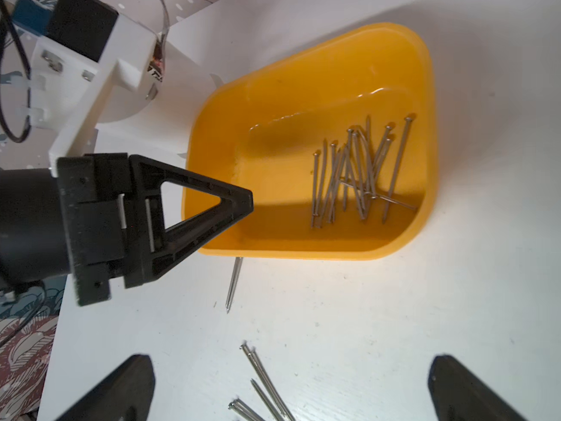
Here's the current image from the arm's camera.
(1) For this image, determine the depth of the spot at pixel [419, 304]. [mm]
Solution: About 224 millimetres.
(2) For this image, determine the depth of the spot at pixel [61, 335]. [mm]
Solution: About 556 millimetres.
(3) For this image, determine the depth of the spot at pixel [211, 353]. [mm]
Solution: About 337 millimetres.
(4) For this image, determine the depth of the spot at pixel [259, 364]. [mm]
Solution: About 297 millimetres.
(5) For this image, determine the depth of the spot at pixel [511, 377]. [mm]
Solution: About 186 millimetres.
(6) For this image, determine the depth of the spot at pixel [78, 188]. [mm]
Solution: About 128 millimetres.
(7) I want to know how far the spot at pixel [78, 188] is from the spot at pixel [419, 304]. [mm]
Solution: About 231 millimetres.
